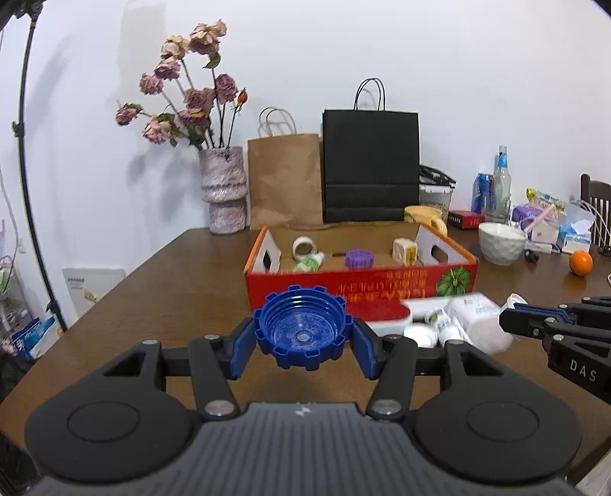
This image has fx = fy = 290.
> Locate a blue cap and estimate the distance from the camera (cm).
(304, 330), 15.0 centimetres
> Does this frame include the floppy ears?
no
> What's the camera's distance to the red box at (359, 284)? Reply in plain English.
Around 36.0 centimetres.
